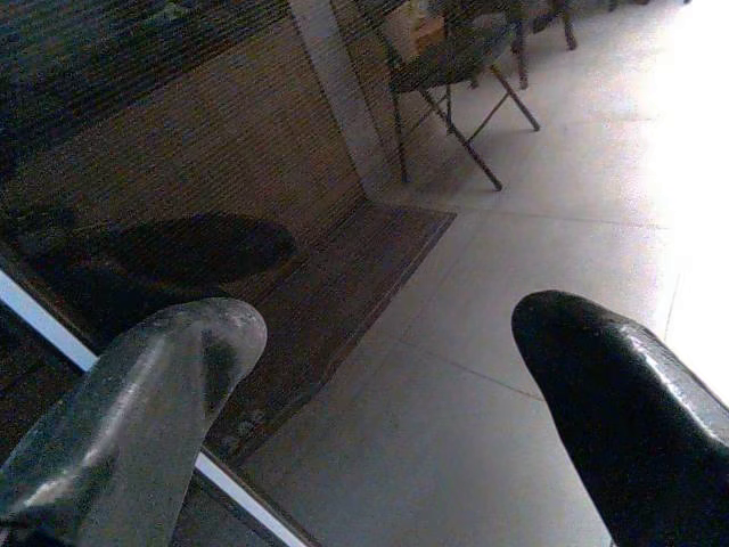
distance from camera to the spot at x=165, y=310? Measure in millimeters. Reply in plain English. The depth is 86 millimetres.
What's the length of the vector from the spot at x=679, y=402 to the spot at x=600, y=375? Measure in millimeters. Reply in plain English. They're about 13 millimetres apart.
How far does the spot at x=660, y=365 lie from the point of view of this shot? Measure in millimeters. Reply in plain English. The depth is 66 millimetres.
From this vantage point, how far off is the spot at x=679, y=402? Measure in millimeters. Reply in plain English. That's 61 millimetres.
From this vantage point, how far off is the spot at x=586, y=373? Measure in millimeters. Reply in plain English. Somewhere near 76 millimetres.
